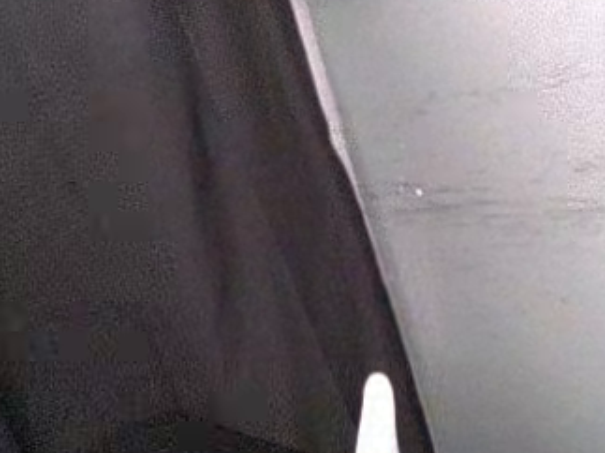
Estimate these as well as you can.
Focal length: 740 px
Guess how far the point at (250, 105) is from the lens. Answer: approximately 93.0 centimeters
distance from camera to the point at (62, 158)? Answer: approximately 85.4 centimeters
what depth is the point at (300, 388) at Answer: approximately 101.5 centimeters
quick q: the point at (130, 227) under 40 centimeters from the cam? Answer yes or no. Answer: no
Is the camera more than 200 centimeters away from the point at (150, 212)? Answer yes or no. Answer: no
If I drew a straight line from the point at (62, 158) to the point at (250, 105), how long would it be? Answer: approximately 23.5 centimeters
